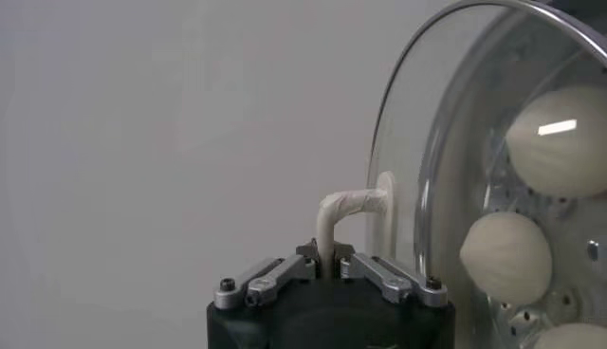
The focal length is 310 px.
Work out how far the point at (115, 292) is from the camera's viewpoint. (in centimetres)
49.1 centimetres
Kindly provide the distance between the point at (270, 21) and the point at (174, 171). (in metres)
0.316 metres
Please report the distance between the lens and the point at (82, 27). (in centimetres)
55.6 centimetres
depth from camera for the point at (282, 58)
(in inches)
21.7 inches
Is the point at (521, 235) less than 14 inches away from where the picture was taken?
yes
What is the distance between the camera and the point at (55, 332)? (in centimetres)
48.1 centimetres
